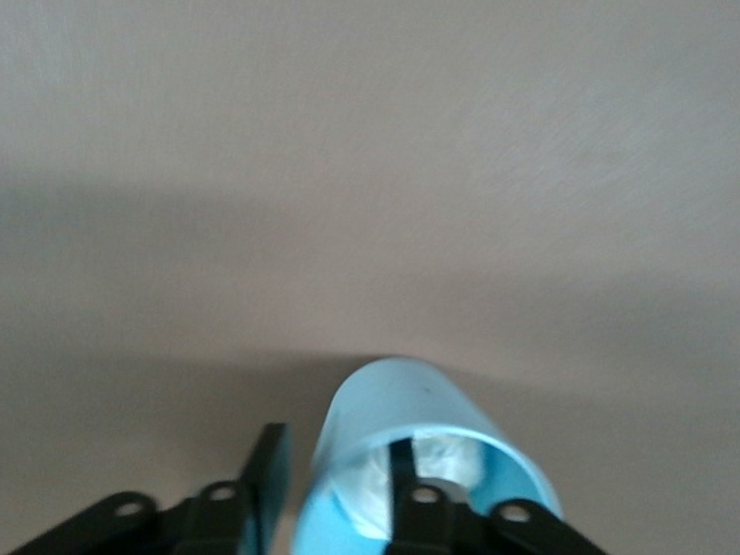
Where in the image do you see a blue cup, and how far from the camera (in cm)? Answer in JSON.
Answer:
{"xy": [398, 399], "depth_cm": 15.9}

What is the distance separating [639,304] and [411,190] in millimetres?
104

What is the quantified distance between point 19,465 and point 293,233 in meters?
0.147

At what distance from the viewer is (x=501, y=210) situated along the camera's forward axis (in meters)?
0.198

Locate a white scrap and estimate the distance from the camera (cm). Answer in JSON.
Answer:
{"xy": [443, 457], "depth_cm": 18.1}

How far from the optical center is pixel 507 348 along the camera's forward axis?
209 millimetres

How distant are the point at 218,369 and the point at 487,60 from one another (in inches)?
6.14

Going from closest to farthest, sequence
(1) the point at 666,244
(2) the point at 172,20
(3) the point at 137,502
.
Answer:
(3) the point at 137,502 → (2) the point at 172,20 → (1) the point at 666,244

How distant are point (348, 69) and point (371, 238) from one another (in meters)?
0.062

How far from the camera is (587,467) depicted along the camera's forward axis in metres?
0.222

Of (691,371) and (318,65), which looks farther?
(691,371)

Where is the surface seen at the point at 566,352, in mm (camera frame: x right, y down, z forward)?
(80, 30, 211)

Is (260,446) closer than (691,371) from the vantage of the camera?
Yes

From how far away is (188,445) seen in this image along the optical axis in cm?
21.0

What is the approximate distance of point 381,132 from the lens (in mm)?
190

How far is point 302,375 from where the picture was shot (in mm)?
206

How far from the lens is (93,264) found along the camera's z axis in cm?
19.4

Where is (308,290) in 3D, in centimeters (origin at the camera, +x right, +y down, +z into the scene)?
(-2.4, 0.5, 20.0)

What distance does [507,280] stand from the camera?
0.668 ft
